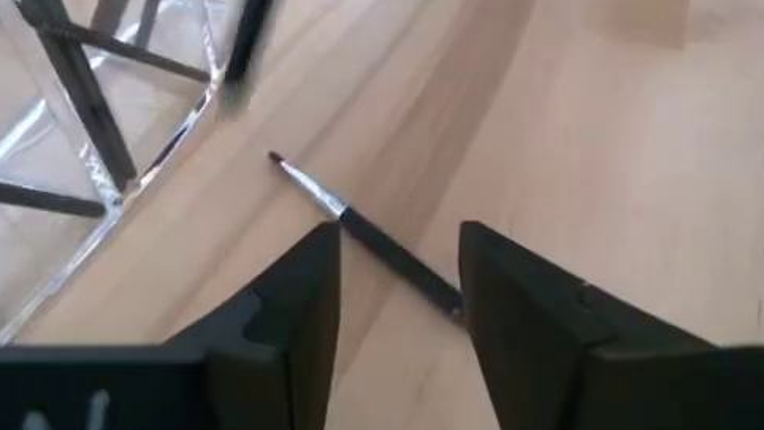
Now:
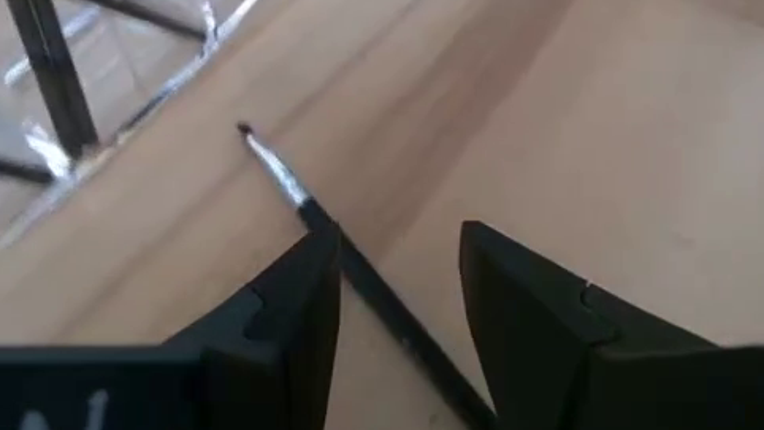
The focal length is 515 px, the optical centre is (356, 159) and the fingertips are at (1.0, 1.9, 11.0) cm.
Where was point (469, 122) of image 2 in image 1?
[462, 138]
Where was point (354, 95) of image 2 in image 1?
[363, 123]
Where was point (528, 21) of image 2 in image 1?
[489, 55]
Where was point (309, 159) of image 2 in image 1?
[339, 177]
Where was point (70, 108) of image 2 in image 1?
[115, 146]
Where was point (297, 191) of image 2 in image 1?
[335, 204]
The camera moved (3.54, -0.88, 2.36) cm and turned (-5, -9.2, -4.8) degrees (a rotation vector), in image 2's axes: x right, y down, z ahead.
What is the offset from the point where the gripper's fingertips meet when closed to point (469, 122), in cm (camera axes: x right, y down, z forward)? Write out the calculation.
In image 1: (462, 138)
Lens distortion: small
With the camera's turn undone = (462, 138) rotated by (5, 9.2, 4.8) degrees = (556, 104)
Disparity in x = 556 - 469 = 87 px
Pixels from centre = 556 - 356 = 200 px
Depth = (focal length * move right - pixels from centre * move ahead) / disparity = (515 * 3.54 - 200 * 2.36) / 87 = (1823.1 - 472) / 87 = 1351.1 / 87 = 15.5 cm
Right of the camera = (x - centre x) * depth / focal length = (469 - 356) * 15.5 / 515 = 3.4 cm
Down from the camera = (y - centre y) * depth / focal length = (122 - 159) * 15.5 / 515 = -1.1 cm
Offset = (right, down, depth) - fingertips = (3.4, -1.1, 15.5) - (1.0, 1.9, 11.0) = (2.4, -3.0, 4.5) cm
Would the fingertips close on that exact spot? no
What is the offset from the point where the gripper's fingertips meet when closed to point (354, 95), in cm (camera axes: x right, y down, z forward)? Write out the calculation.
In image 1: (363, 123)
Lens distortion: small
With the camera's turn undone = (363, 123) rotated by (5, 9.2, 4.8) degrees = (452, 81)
Disparity in x = 452 - 354 = 98 px
Pixels from centre = 452 - 356 = 96 px
Depth = (focal length * move right - pixels from centre * move ahead) / disparity = (515 * 3.54 - 96 * 2.36) / 98 = (1823.1 - 226.56) / 98 = 1596.54 / 98 = 16.3 cm
Right of the camera = (x - centre x) * depth / focal length = (354 - 356) * 16.3 / 515 = -0.1 cm
Down from the camera = (y - centre y) * depth / focal length = (95 - 159) * 16.3 / 515 = -2.0 cm
Offset = (right, down, depth) - fingertips = (-0.1, -2.0, 16.3) - (1.0, 1.9, 11.0) = (-1.1, -3.9, 5.3) cm
Would the fingertips close on that exact spot? no
